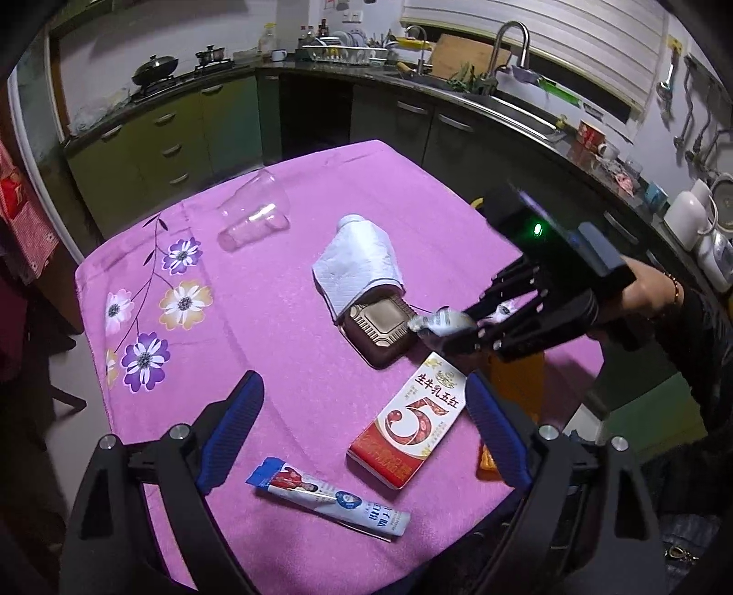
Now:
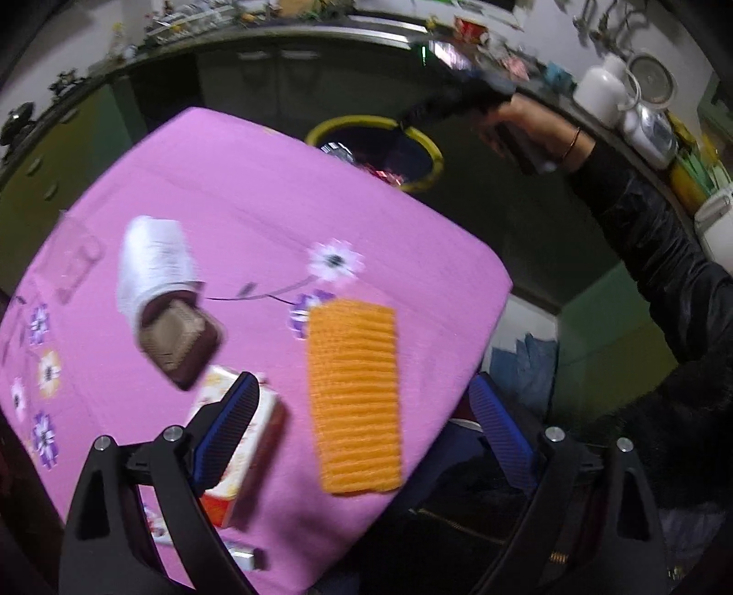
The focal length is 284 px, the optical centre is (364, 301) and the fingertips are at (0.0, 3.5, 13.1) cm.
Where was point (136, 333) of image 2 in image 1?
[347, 306]
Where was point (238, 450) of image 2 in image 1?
[442, 419]
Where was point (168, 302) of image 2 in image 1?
[391, 294]
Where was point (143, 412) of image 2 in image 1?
[326, 373]
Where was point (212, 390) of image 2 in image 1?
[431, 370]
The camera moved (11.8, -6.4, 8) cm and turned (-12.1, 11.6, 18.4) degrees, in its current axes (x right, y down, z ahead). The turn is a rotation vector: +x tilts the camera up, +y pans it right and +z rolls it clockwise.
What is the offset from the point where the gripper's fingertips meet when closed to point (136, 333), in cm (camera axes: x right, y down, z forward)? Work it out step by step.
Match in image 1: (347, 306)
Lens distortion: too large to triangulate
Estimated depth ≈ 18.3 cm
Right of the camera ≈ -19.5 cm
Down from the camera ≈ 2.8 cm
From the fingertips = (right, down, depth) − fingertips = (-19.5, 2.8, 18.3) − (0.0, 3.5, 13.1) = (-19.5, -0.7, 5.2) cm
Between the fingers? no
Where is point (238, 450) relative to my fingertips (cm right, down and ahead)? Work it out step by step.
Match in image 1: (442, 419)
Lens distortion: too large to triangulate
Estimated depth ≈ 15.0 cm
Right of the camera ≈ -8.0 cm
Down from the camera ≈ 9.6 cm
From the fingertips = (right, down, depth) − fingertips = (-8.0, 9.6, 15.0) − (0.0, 3.5, 13.1) = (-8.0, 6.1, 1.9) cm
Between the fingers? no
